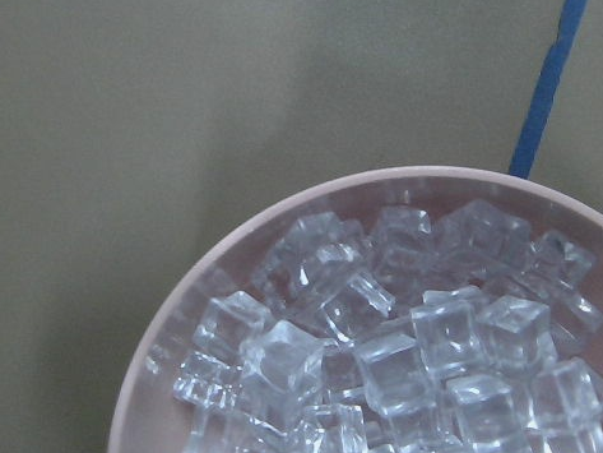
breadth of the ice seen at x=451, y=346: 2 centimetres
